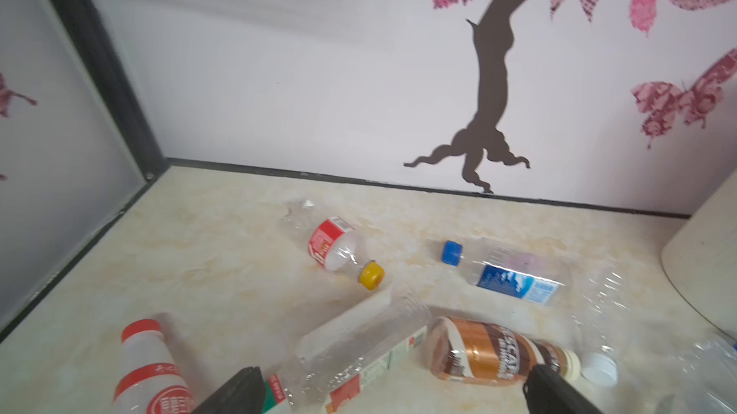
[INFO] the red-capped frosted bottle located at (153, 400) sideways distance from gripper: left: 18cm
[INFO] lateral move to align with the yellow cap located at (372, 275): left: 2cm
[INFO] remaining stroke from the jaw tips to the yellow cap located at (372, 275): 21cm
[INFO] end effector advance needed to reach the red-capped frosted bottle located at (153, 400): 7cm
